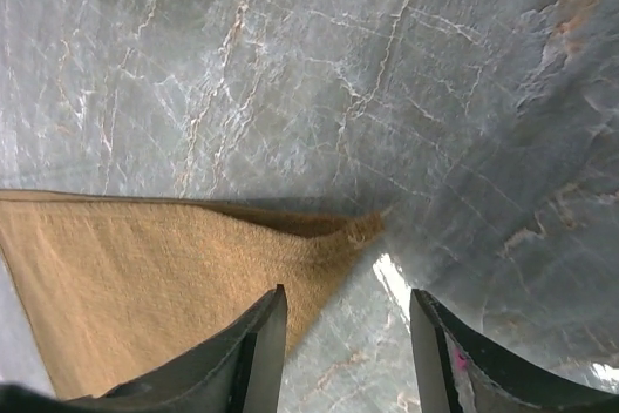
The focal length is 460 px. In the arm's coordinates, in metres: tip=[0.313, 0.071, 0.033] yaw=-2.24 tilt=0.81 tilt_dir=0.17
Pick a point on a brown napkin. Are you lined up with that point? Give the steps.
Brown napkin: pixel (126, 282)
Going straight down, the gripper lands at: (387, 275)
Offset right in the image ~ -0.203 m
Offset up in the image ~ -0.061 m
Image right, in the arm's axes = (cos(yaw), sin(yaw)) = (cos(-2.24), sin(-2.24)) = (-0.620, -0.784)
Image up, in the arm's axes = (-sin(yaw), cos(yaw)) = (0.784, -0.620)
Move = offset right * image right + offset up * image up = -0.203 * (-0.620, -0.784) + (-0.061) * (0.784, -0.620) = (0.078, 0.197) m
Goal = tip + move = (0.313, 0.071) + (0.078, 0.197) = (0.391, 0.268) m
Distance to move = sqrt(0.078**2 + 0.197**2) = 0.212 m
Lined up (within 0.02 m)? 0.212 >= 0.02, so no
